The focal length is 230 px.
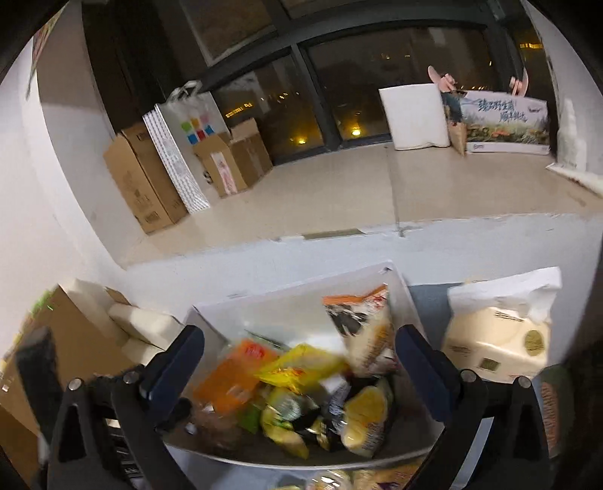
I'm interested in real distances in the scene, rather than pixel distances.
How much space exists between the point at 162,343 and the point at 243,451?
73.0 centimetres

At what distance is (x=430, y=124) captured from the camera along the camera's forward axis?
44.4 centimetres

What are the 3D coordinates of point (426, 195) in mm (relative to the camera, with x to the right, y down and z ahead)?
(205, -104, 318)

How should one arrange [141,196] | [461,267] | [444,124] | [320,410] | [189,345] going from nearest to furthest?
[189,345] < [320,410] < [461,267] < [444,124] < [141,196]

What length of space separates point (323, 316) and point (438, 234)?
0.193 m

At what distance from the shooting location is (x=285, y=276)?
41.3 cm

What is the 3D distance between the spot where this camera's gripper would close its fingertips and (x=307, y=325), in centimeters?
19.4

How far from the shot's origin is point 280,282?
42.7 cm

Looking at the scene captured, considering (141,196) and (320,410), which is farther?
(141,196)

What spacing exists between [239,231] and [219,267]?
84 millimetres

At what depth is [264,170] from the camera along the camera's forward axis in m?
0.776

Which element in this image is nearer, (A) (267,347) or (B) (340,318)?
(B) (340,318)

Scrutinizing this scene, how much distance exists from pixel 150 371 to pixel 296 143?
2.857 feet

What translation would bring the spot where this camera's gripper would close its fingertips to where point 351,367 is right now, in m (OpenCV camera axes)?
(0.058, 0.080, 0.100)

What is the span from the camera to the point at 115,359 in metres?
0.622

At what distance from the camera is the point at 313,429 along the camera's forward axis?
177 mm

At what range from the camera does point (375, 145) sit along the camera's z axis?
649mm

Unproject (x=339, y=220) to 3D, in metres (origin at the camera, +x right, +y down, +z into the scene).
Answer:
(0.064, -0.062, 0.346)

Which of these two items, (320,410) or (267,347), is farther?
(267,347)

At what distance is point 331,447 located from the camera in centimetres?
15.4

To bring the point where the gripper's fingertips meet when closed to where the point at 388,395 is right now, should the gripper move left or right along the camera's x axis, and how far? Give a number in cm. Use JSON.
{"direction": "right", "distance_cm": 8.0}

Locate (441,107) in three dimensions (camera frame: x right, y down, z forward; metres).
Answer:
(0.361, -0.383, 0.401)

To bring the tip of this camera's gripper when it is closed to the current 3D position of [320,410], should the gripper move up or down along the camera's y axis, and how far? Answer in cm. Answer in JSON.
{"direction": "down", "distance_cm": 11.2}

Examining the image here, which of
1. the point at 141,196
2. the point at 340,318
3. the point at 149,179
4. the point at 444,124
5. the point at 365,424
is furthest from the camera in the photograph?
the point at 141,196

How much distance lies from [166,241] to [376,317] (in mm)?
610

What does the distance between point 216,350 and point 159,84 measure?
3.893 ft

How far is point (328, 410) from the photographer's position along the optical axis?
0.179 metres
